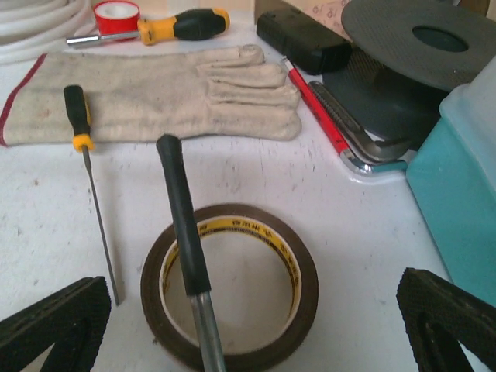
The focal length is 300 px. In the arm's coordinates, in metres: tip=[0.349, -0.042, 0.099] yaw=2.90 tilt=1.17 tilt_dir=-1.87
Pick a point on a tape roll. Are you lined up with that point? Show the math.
Tape roll: pixel (116, 17)
Where the gripper would land if lowered straight down: (226, 348)
Gap right in the image ≈ -0.146 m
Gap up in the image ≈ 0.325 m
Image right, in the arm's axes = (cos(yaw), sin(yaw)) = (cos(2.90), sin(2.90)) = (-0.971, 0.239)
Image up, in the arm's axes = (-sin(yaw), cos(yaw)) = (-0.239, -0.971)
Move = gap right * image right + gap up * image up = -0.146 * (-0.971, 0.239) + 0.325 * (-0.239, -0.971) = (0.064, -0.350) m
Goal = tip + move = (0.349, -0.042) + (0.064, -0.350) = (0.413, -0.392) m
Distance to move = sqrt(0.064^2 + (-0.350)^2) = 0.356 m
Lined up (within 0.02 m)? 0.356 >= 0.02, so no
